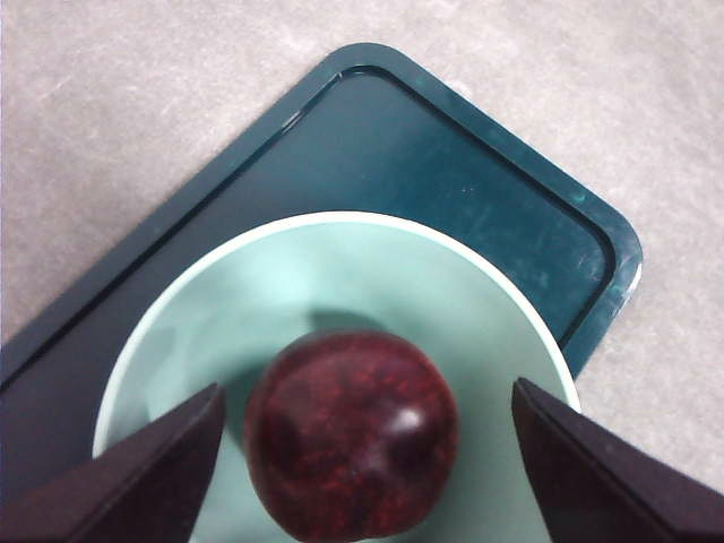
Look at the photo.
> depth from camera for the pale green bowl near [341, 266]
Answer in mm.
Approx. 171 mm.
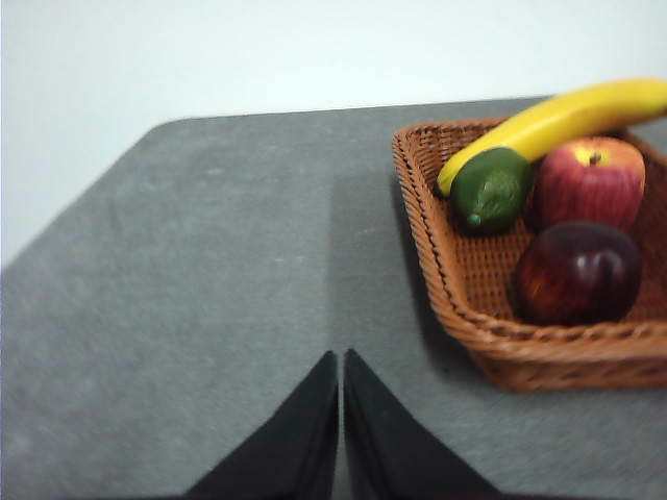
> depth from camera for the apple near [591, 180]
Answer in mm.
Approx. 307 mm.
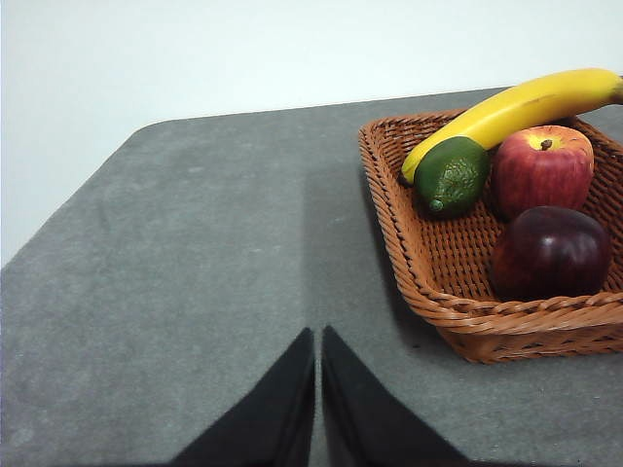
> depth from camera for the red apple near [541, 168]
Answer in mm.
Approx. 308 mm.
